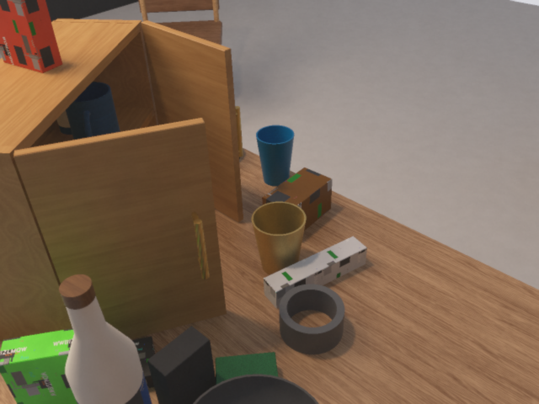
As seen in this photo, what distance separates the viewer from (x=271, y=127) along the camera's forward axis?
3.728ft

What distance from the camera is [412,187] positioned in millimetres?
2393

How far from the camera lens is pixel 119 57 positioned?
100.6 cm

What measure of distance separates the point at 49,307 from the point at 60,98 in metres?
0.298

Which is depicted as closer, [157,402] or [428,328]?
[157,402]

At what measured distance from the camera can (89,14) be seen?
448.7 centimetres

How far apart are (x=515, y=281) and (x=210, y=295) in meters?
0.516

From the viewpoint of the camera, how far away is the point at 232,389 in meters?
0.698

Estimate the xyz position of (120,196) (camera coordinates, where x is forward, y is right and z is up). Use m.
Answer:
(0.677, -0.188, 0.007)

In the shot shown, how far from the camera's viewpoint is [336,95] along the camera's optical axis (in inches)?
124.24

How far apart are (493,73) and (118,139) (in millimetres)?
3219

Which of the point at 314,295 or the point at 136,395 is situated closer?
the point at 136,395

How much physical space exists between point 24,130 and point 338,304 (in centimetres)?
49.8

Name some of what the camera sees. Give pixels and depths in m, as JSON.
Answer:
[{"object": "box", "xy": [316, 268], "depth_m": 0.888}]

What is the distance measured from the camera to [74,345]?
0.542 metres

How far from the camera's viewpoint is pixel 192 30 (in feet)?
9.101

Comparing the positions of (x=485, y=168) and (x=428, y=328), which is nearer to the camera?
(x=428, y=328)

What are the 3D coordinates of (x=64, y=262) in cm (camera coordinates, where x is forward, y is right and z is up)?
(70.7, -27.1, -8.0)
